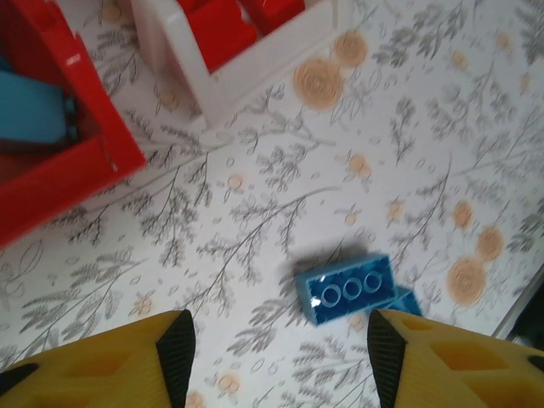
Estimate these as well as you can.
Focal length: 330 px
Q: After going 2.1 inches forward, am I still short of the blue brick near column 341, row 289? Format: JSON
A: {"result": true}
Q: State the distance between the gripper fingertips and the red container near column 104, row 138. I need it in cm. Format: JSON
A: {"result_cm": 12.6}
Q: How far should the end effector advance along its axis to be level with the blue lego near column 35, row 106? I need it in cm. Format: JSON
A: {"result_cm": 9.9}
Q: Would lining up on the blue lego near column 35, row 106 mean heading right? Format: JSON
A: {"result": false}
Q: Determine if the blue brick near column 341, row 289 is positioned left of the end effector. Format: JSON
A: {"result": false}
